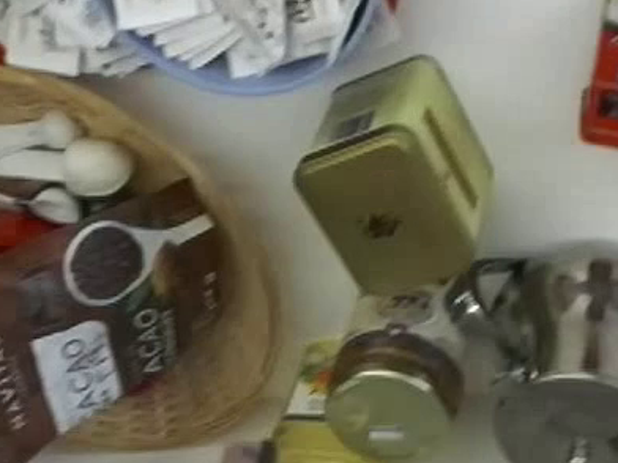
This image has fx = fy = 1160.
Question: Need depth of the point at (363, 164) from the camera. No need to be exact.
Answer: Close to 22 inches.

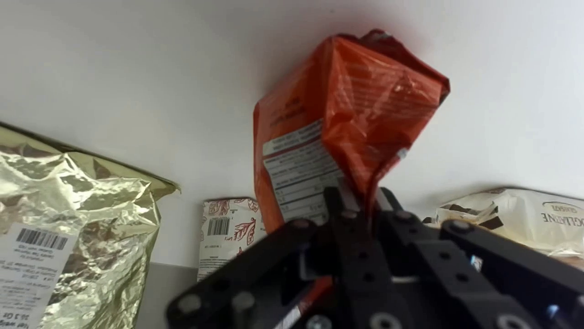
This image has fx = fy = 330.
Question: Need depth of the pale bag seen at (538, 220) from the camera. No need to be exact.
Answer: Close to 13 inches.

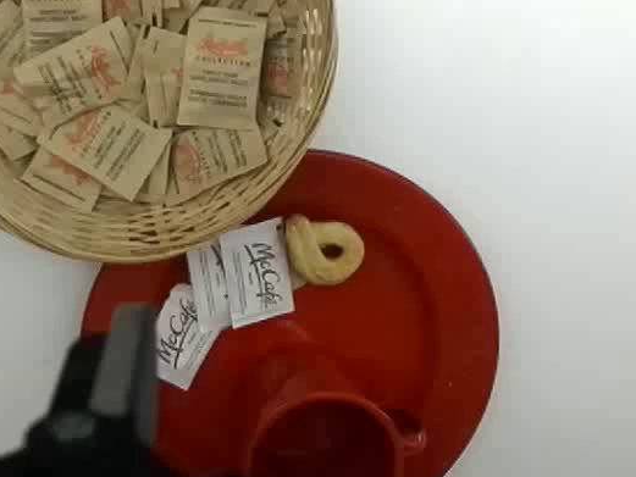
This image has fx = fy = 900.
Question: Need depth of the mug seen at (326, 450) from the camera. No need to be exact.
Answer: Close to 21 inches.

